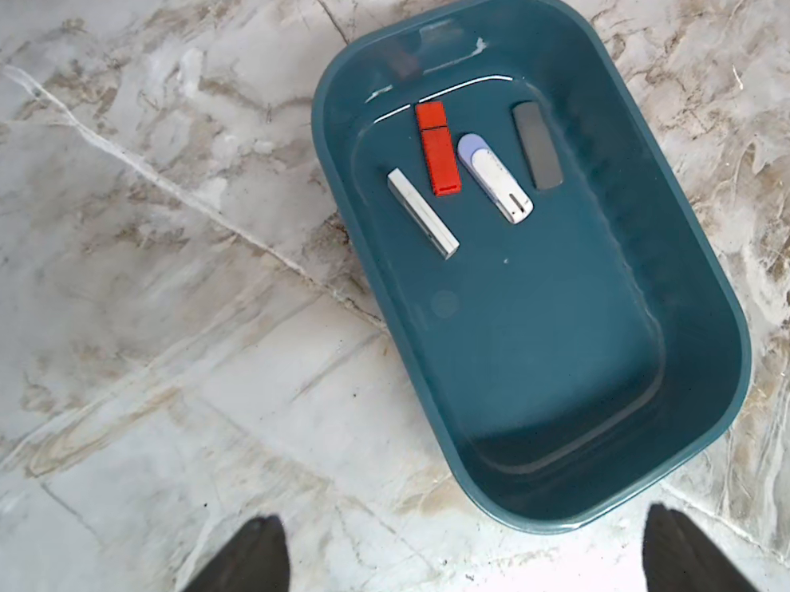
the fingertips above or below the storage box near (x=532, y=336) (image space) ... below
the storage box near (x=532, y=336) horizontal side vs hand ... right
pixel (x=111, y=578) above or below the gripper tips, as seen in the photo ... below
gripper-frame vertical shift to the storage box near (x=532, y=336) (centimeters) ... down: 11
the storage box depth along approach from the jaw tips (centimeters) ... 19
